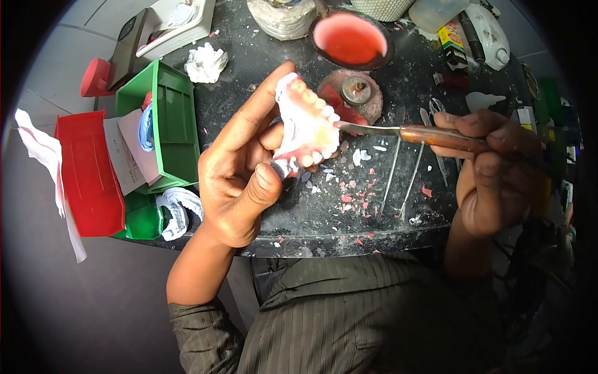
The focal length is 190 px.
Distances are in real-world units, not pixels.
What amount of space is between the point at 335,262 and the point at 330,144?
0.752 ft

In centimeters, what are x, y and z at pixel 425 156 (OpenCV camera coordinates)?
(18.7, -5.9, 22.7)

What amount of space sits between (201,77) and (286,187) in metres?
0.204

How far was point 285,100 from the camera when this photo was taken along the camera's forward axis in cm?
11.6

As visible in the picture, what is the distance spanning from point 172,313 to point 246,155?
11.93 inches

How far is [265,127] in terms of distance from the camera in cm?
15.4

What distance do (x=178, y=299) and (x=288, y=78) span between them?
0.340m

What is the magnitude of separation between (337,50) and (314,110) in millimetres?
67

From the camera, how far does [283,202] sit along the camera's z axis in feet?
0.841

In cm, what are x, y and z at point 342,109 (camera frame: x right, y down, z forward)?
(4.6, -8.7, 17.2)

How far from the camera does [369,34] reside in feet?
0.368

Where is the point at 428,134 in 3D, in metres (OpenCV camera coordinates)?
(0.078, -0.037, 0.087)

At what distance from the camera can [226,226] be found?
5.16 inches

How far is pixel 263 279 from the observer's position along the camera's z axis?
404 mm

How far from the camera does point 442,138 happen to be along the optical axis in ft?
0.273

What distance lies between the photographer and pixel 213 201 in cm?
13.6

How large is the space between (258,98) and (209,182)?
69 mm

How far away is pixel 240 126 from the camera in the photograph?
11.6cm
